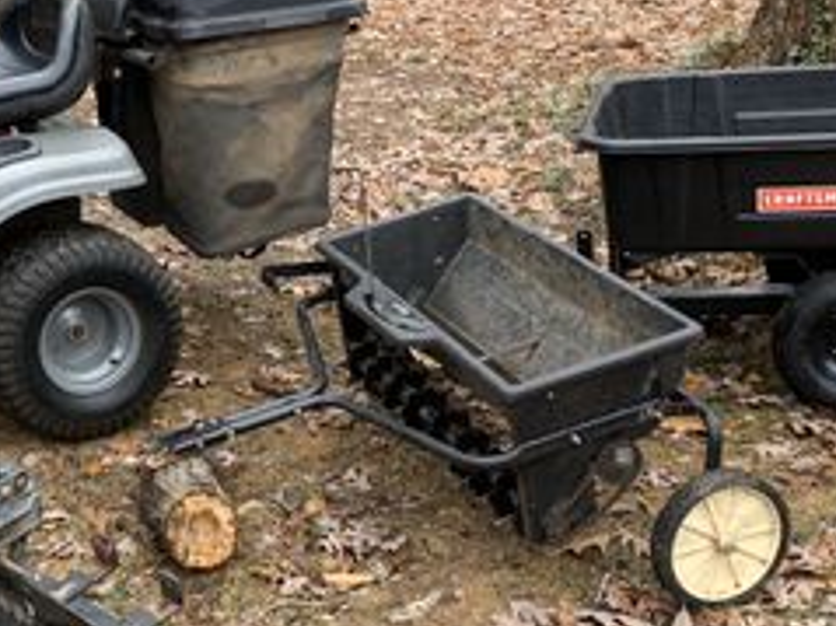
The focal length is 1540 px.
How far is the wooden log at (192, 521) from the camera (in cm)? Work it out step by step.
Edges: (186, 455), (186, 572)
True span ≈ 30.4 cm
Span in the image = 572 - 455 = 117 px
Distance from the camera = focal length · true span / span in the image = 1540 · 30.4 / 117 = 400.1 cm
